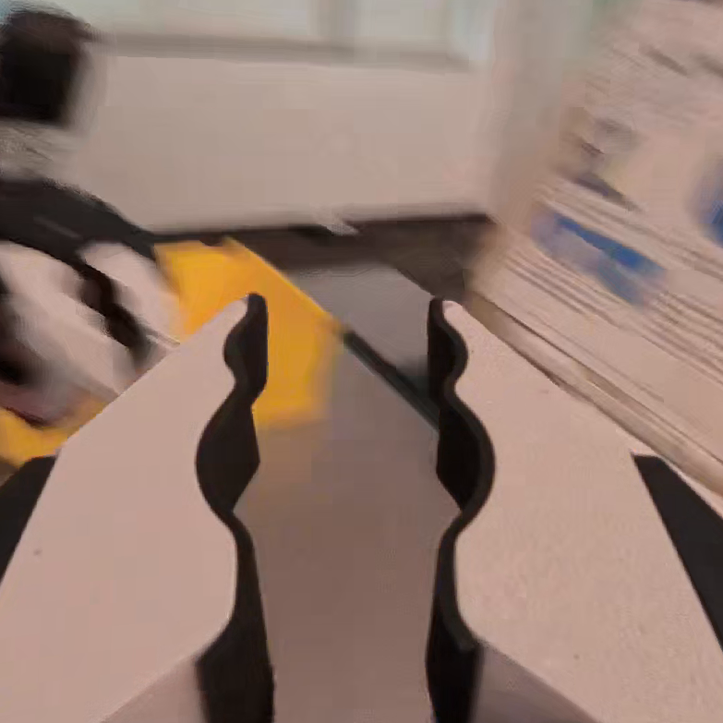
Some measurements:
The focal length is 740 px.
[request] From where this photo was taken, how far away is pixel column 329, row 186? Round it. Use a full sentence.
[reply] The distance from the camera to pixel column 329, row 186 is 351 centimetres.
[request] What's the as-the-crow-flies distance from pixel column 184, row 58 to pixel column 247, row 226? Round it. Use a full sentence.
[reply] Measured point to point, pixel column 184, row 58 and pixel column 247, row 226 are 75 centimetres apart.
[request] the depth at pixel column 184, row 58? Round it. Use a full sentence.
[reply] Pixel column 184, row 58 sits 296 centimetres from the camera.
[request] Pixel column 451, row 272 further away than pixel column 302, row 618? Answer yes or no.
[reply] yes
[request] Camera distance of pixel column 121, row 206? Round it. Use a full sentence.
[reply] Relative to the camera, pixel column 121, row 206 sits at a depth of 307 centimetres.
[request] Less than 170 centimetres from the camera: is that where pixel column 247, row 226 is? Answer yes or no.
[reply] no
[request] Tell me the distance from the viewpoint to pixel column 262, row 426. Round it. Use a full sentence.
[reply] Measured from the camera, pixel column 262, row 426 is 71 centimetres away.
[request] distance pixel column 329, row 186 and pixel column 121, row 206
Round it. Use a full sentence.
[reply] From pixel column 329, row 186 to pixel column 121, row 206 it is 97 centimetres.
